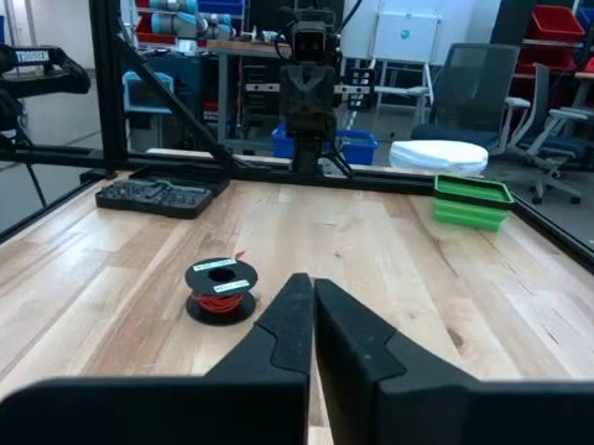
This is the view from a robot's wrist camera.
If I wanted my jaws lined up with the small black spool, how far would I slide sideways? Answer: Something like 6.6 cm to the left.
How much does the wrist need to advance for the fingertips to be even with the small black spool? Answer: The small black spool is 24.3 cm ahead.
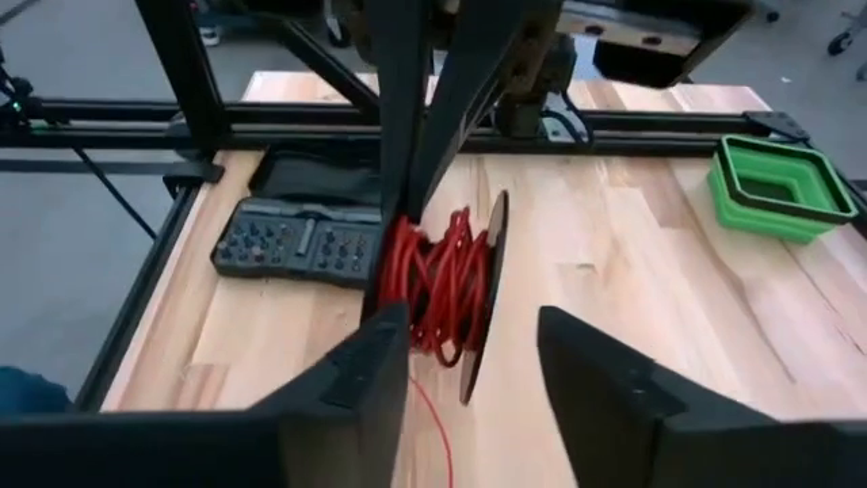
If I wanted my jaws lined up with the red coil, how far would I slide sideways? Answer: Something like 1.1 cm to the left.
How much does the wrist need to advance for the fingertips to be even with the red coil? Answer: The red coil is 2.6 cm ahead.
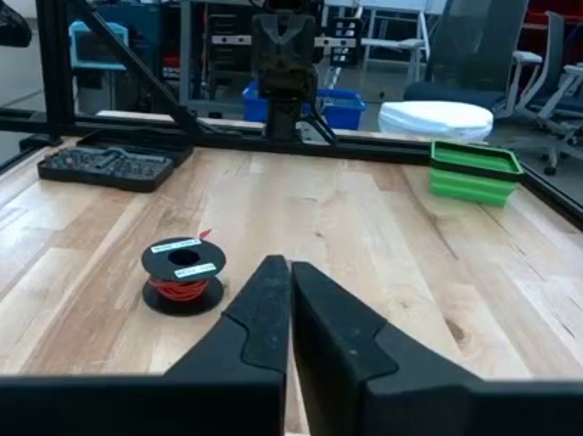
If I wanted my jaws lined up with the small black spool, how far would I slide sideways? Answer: Something like 6.6 cm to the left.
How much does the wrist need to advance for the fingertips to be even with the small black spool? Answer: The small black spool is 24.3 cm ahead.
